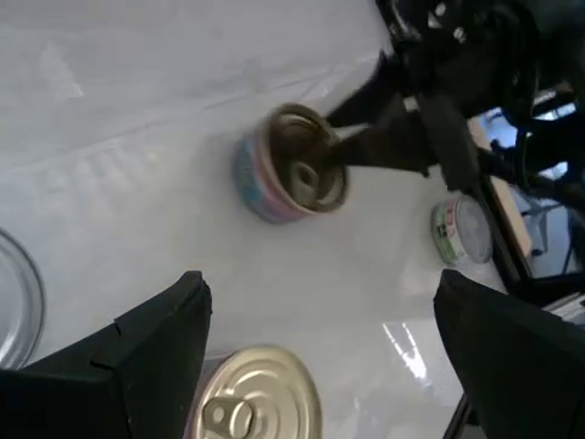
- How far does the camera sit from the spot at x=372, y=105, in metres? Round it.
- about 0.35 metres
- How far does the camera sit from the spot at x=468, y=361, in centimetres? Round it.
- about 9 centimetres
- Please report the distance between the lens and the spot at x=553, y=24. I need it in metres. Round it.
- about 0.23 metres
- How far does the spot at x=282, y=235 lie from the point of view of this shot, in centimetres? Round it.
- about 32 centimetres
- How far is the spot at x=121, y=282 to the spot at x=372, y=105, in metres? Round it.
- about 0.25 metres
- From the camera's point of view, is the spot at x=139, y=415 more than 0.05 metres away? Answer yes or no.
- yes
